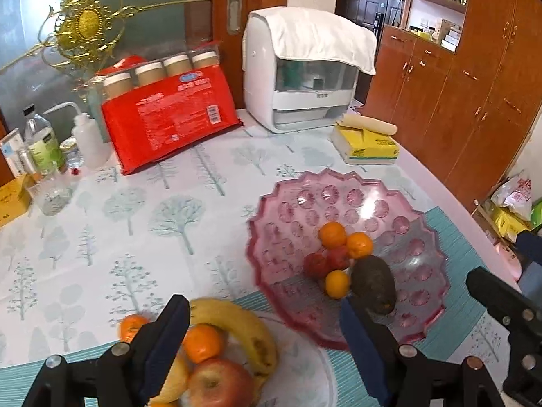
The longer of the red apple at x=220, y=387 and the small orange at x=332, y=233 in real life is the red apple.
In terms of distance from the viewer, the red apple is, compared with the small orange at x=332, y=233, closer.
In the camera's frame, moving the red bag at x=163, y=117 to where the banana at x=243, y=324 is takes 16.9 cm right, 32.6 cm down and 16.0 cm back.
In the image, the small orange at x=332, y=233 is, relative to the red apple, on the right.
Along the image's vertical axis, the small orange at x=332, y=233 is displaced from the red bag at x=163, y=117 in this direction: down.
